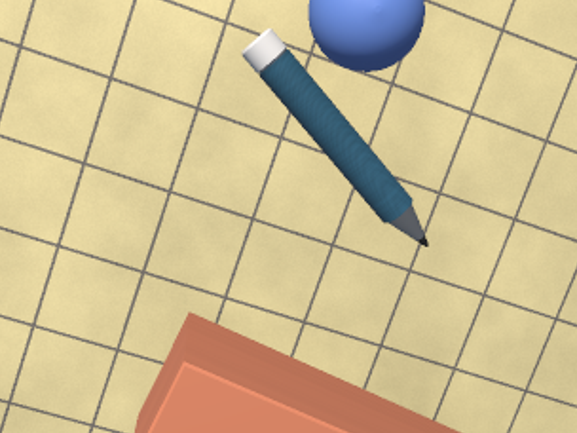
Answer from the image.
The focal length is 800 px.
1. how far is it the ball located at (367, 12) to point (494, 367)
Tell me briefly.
approx 16.8 cm
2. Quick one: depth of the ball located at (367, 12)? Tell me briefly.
Roughly 27.4 cm.
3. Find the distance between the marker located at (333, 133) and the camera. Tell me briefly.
30.8 cm from the camera.
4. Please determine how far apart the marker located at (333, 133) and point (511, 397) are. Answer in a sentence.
My estimate is 14.6 cm.
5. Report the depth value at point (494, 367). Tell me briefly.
Looks like 34.9 cm.
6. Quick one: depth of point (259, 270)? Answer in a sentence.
It's 33.2 cm away.
